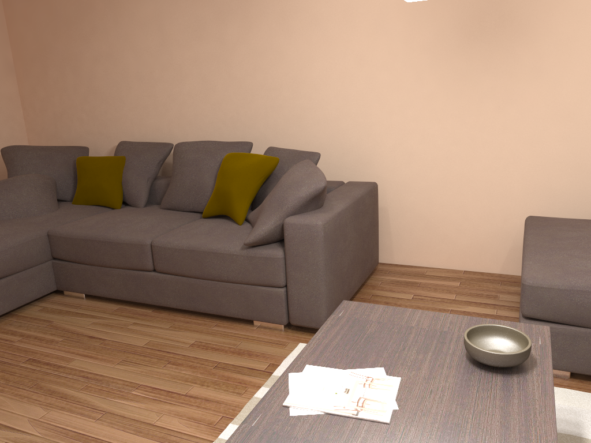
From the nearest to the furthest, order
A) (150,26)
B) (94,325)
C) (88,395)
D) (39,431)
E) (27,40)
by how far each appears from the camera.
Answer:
(39,431), (88,395), (94,325), (150,26), (27,40)

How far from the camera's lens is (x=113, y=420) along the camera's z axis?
2488 millimetres

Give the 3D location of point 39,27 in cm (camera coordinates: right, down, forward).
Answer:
(-267, -202, 533)

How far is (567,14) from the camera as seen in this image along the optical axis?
135 inches

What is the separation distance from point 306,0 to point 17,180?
2.87 m

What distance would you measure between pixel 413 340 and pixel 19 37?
17.9 feet

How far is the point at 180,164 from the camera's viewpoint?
14.0 feet

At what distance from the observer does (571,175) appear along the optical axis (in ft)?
12.1

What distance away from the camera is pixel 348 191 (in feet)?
12.3

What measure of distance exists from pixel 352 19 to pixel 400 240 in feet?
5.99

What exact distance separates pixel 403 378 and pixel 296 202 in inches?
61.3

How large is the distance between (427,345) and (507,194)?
92.5 inches

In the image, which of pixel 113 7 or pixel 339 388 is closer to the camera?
pixel 339 388

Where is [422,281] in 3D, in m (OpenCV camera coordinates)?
(0.99, 0.47, 3.99)

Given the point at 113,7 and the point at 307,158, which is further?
the point at 113,7

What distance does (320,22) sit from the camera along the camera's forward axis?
13.5 feet

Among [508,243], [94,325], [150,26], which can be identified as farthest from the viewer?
[150,26]

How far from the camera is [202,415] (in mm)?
2495

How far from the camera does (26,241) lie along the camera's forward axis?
379cm

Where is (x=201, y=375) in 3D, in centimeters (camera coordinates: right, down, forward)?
(-52, 85, 284)

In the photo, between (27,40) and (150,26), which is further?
(27,40)

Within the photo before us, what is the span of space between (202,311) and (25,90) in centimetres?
378

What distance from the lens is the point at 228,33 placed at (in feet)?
14.7
